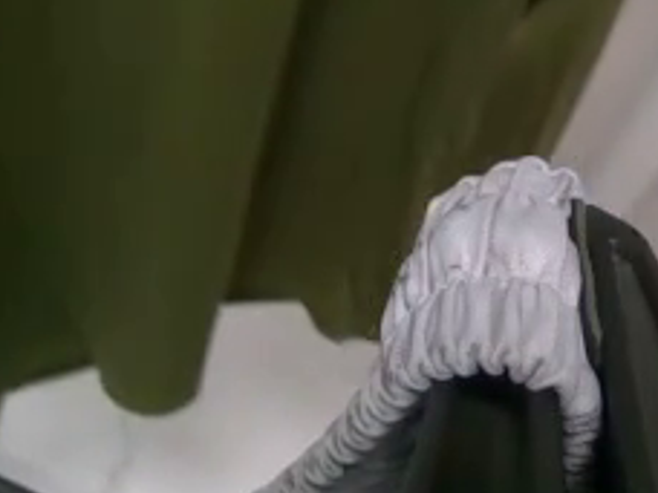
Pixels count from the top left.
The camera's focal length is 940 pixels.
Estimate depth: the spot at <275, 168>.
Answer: Close to 551 millimeters.
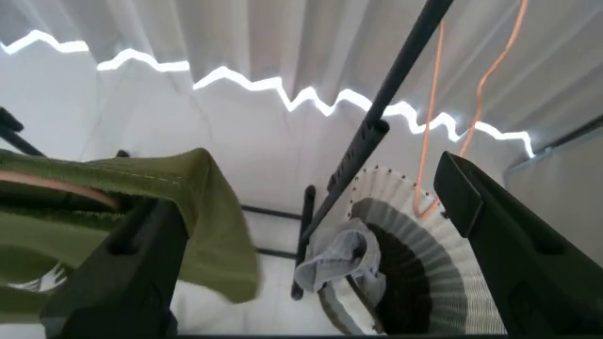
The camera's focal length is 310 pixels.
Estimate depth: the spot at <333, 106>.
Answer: Close to 1346 millimeters.
